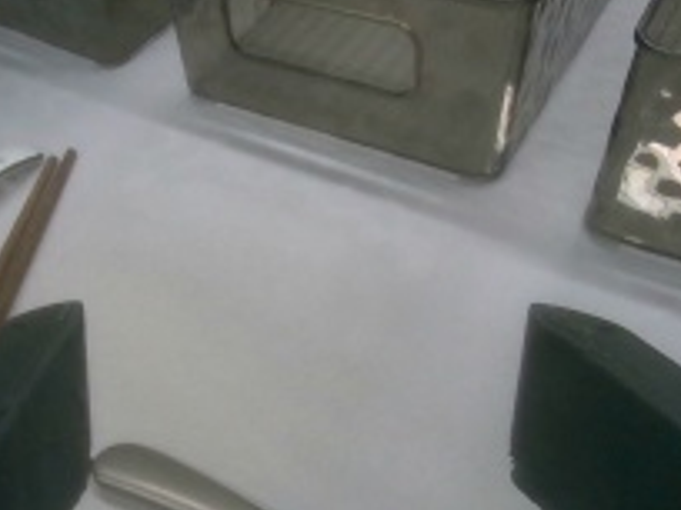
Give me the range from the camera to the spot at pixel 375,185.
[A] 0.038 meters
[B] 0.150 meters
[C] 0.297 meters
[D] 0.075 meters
C
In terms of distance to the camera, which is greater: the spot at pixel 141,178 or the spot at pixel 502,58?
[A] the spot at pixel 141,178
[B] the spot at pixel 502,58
A
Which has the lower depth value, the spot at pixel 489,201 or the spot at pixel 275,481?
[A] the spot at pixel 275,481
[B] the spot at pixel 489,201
A
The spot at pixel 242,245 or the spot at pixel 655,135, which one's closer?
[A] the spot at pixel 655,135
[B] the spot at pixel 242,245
A
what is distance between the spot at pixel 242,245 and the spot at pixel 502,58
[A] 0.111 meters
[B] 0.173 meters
A
